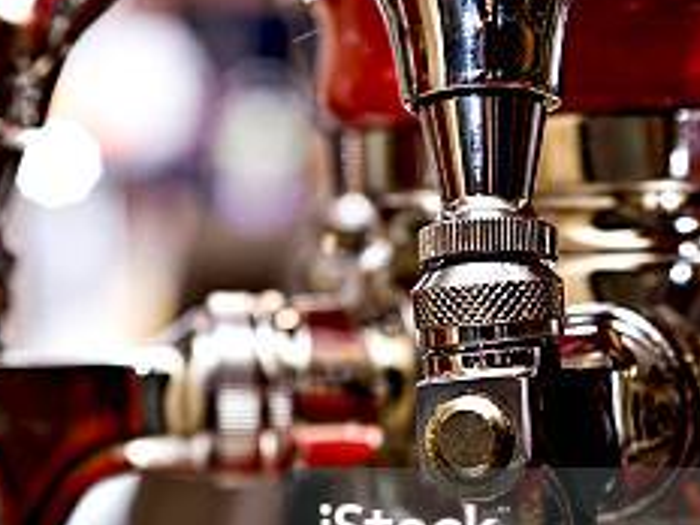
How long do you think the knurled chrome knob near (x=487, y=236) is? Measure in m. 0.022 m
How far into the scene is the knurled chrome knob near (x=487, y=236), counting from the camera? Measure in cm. 59.7 cm
